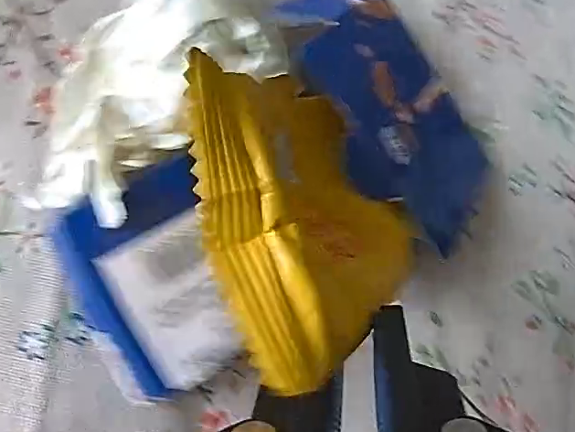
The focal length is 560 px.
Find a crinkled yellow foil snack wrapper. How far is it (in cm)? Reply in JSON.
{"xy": [303, 255], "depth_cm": 10.5}
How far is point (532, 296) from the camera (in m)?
0.243
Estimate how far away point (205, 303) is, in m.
0.145
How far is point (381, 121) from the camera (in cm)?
18.1
